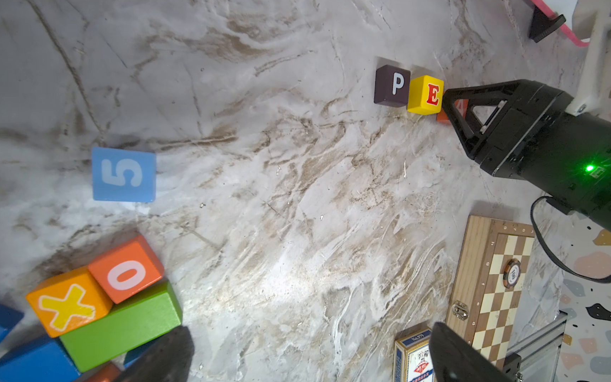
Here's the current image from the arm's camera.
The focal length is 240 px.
Q1. Roughly how much farther back than pixel (562, 157) is pixel (436, 186)? Tell me briefly.
A1. The gap is 11.3 cm.

Q2. What's the depth of pixel (594, 191) in this frame? Tell me briefly.
A2. Looks like 16.1 cm.

Q3. Estimate how far from the lens pixel (194, 211) is. Tell me briefly.
A3. Approximately 17.9 cm.

Q4. Pixel (520, 95) — depth? Tell me briefly.
A4. I'd estimate 18.4 cm.

Q5. Between pixel (38, 263) and pixel (520, 95), what's the distance? Tell me briefly.
A5. Straight line: 34.7 cm.

Q6. Tell me the distance from the camera to pixel (38, 263). Tell me briefly.
A6. Maybe 14.6 cm.

Q7. How far off is pixel (207, 242) from whoever took this picture? Tell me briefly.
A7. Roughly 18.5 cm.

Q8. How far is pixel (207, 242) from pixel (562, 157)? Tell me briefly.
A8. Straight line: 27.1 cm.

